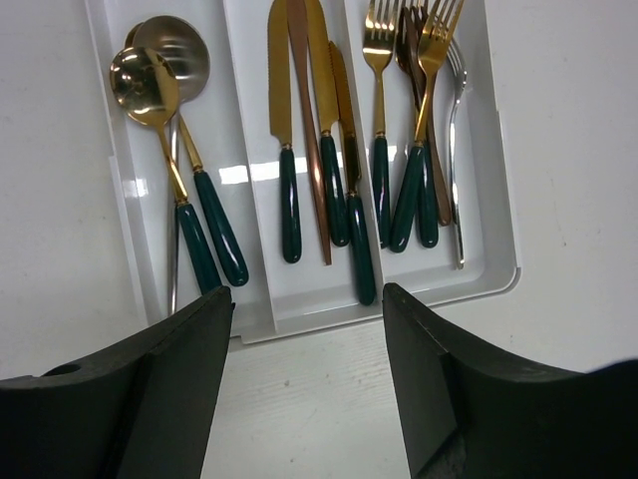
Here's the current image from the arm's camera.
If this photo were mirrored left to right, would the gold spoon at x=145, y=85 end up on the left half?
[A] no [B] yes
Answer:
[A]
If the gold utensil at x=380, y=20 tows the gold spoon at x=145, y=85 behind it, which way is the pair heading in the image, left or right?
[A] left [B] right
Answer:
[B]
